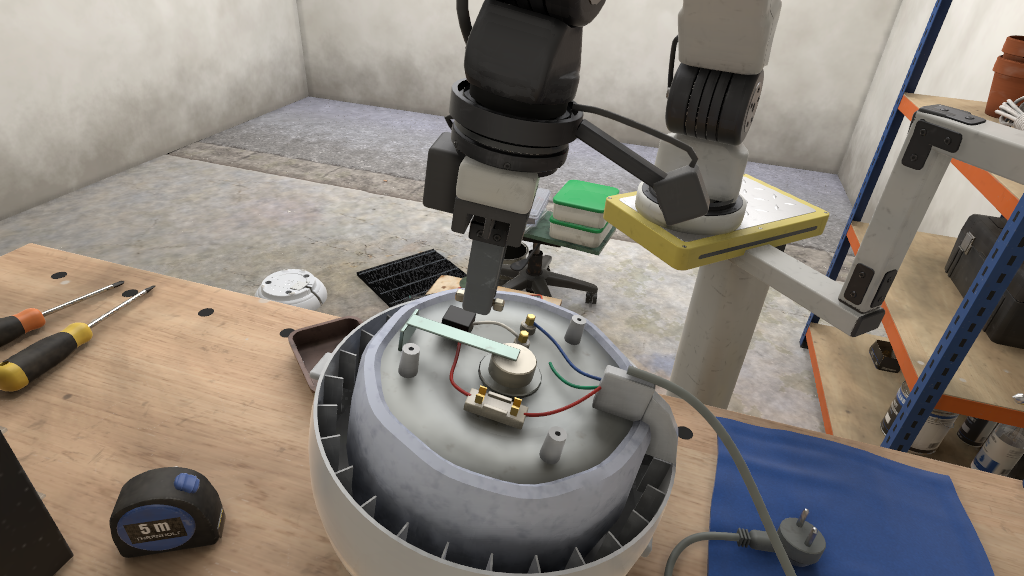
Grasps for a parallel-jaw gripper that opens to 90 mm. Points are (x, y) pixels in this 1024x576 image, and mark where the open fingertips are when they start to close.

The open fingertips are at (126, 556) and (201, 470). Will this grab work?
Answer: Yes

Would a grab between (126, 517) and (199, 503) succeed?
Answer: No

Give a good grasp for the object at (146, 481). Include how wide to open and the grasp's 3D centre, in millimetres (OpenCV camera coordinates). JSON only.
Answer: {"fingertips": [[100, 520], [224, 503]], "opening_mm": 90, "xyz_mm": [-275, 177, 460]}

